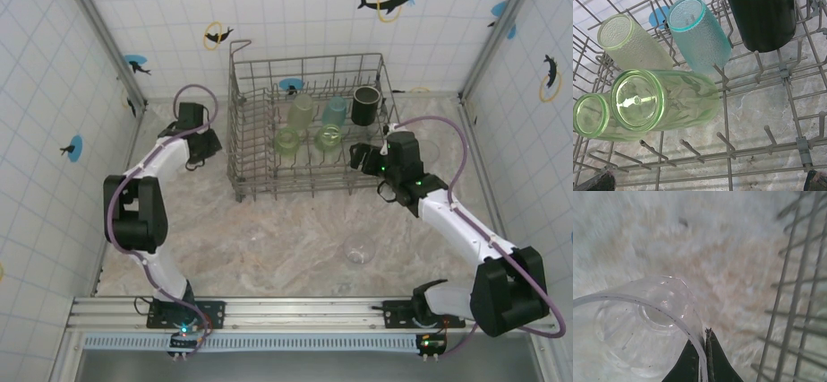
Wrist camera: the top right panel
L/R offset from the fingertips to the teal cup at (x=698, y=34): Left 0.5 inches
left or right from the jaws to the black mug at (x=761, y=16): Right
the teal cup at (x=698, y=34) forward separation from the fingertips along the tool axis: 7.7 inches
